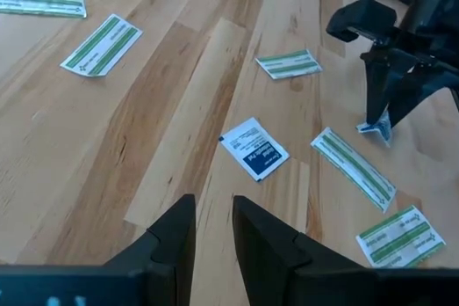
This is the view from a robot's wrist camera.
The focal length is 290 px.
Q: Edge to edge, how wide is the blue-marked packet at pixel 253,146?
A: Around 5.0 centimeters across.
